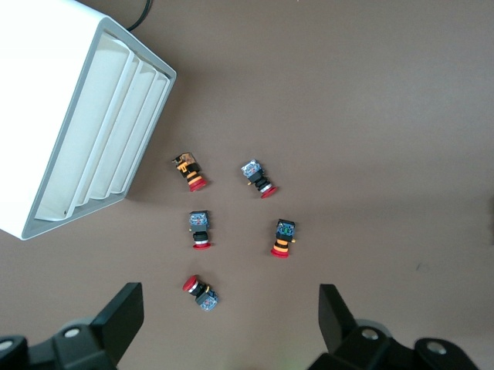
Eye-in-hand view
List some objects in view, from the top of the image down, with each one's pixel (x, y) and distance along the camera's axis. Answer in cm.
- white plastic box: [82, 99]; 35.0 cm
- small toy figure: [185, 163]; 58.8 cm
- small toy figure: [253, 171]; 59.3 cm
- small toy figure: [198, 220]; 61.1 cm
- small toy figure: [285, 234]; 60.7 cm
- small toy figure: [205, 297]; 64.4 cm

